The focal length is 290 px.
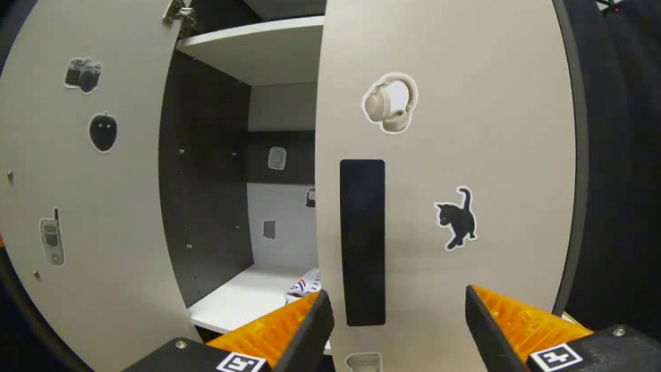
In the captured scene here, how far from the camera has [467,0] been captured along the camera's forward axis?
0.616ft

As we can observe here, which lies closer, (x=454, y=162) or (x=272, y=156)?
(x=454, y=162)

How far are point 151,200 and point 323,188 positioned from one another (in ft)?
0.888

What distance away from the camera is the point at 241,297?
0.443 meters

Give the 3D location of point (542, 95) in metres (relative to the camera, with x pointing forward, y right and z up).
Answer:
(0.186, 0.180, 0.088)

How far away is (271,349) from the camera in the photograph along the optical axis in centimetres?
9.3

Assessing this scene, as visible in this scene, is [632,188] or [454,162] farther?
[632,188]

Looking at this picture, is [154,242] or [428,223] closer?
[428,223]

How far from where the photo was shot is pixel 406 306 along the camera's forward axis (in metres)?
0.211

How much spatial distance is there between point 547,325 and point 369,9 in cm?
27.0

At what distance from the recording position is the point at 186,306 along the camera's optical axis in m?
0.391

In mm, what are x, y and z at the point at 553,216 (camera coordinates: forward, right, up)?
(193, 189, -36)

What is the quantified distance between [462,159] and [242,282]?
47.3 cm

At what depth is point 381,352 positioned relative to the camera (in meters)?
0.219

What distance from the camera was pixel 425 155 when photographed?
0.200 m

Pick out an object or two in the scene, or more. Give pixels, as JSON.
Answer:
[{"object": "shoe", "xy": [305, 283]}]

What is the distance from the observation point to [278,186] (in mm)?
596

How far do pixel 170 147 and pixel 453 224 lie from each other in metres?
0.384
